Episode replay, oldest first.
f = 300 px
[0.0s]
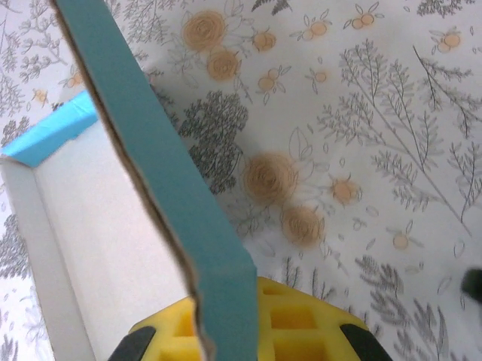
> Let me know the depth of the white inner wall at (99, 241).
About 9.3in.
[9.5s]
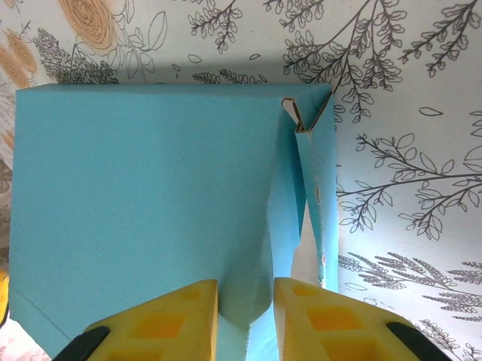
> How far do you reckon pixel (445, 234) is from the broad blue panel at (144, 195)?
About 4.4in.
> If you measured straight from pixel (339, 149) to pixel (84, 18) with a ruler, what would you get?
About 5.4in.
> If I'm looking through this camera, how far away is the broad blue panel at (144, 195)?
About 4.4in.
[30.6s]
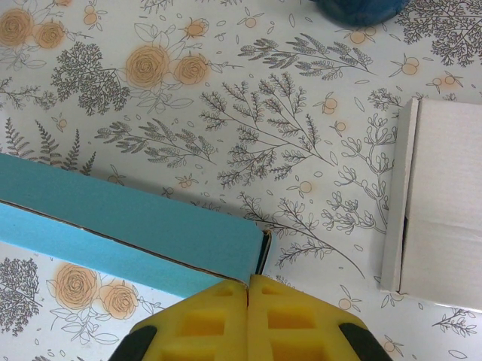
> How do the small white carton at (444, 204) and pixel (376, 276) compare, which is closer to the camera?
The small white carton at (444, 204).
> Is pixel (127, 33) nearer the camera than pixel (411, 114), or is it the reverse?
Pixel (411, 114).
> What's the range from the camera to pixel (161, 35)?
About 10.2in.
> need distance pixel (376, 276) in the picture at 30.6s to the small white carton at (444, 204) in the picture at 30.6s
About 2.7in.
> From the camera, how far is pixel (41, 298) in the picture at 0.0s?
About 9.2in.
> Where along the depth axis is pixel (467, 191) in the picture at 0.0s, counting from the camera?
About 7.4in.
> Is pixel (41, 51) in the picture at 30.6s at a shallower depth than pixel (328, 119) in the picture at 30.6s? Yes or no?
No.
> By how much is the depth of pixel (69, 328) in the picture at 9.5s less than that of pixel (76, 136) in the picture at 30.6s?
3.8in.
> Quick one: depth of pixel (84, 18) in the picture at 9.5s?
About 5.7in.
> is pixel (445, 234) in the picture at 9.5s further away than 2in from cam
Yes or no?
Yes.
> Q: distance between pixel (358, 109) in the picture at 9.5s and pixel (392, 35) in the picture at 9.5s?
About 0.9in.
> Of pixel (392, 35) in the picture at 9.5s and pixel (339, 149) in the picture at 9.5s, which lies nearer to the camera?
Pixel (392, 35) in the picture at 9.5s.
